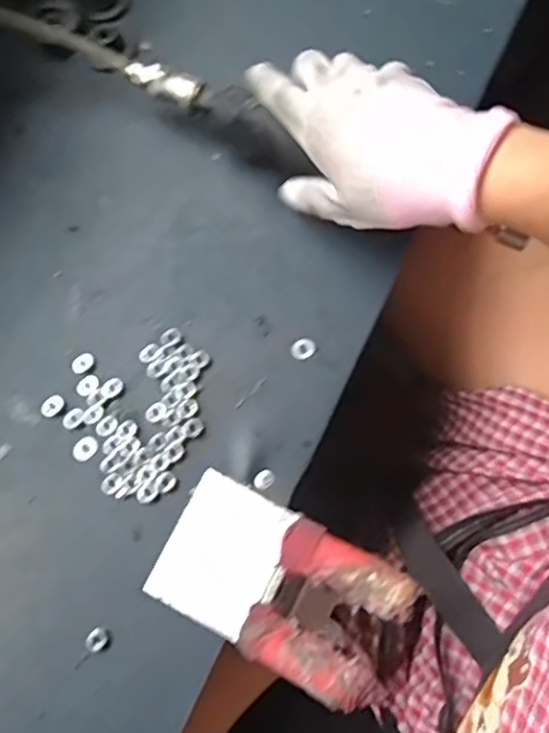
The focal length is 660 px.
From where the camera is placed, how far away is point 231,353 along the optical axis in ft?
1.339

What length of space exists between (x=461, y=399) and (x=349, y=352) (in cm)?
14.6

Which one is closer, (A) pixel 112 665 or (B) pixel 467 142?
(B) pixel 467 142

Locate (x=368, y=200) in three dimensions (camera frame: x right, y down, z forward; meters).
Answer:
(0.051, -0.089, 0.349)

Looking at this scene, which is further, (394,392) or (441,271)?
(394,392)

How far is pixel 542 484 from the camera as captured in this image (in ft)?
1.459

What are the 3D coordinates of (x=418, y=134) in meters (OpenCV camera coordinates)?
(0.073, -0.117, 0.327)

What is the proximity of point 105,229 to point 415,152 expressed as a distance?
0.210 meters

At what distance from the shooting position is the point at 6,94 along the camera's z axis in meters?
0.452

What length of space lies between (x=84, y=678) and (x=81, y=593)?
45 mm

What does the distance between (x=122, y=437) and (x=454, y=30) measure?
35.8 cm

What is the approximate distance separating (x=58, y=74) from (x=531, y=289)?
0.372 meters

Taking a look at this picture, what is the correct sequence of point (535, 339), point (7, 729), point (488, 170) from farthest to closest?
point (535, 339) > point (7, 729) > point (488, 170)

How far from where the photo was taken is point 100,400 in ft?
1.326

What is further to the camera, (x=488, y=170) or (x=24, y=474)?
(x=24, y=474)

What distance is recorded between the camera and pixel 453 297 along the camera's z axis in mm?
504

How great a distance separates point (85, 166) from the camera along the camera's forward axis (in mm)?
443

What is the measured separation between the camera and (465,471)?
1.625 ft

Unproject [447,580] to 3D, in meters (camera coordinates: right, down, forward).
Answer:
(0.109, 0.133, 0.411)

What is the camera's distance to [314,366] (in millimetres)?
404

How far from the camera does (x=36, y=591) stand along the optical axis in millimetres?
383

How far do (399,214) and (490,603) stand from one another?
0.787ft

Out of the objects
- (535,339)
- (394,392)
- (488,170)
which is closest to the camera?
(488,170)
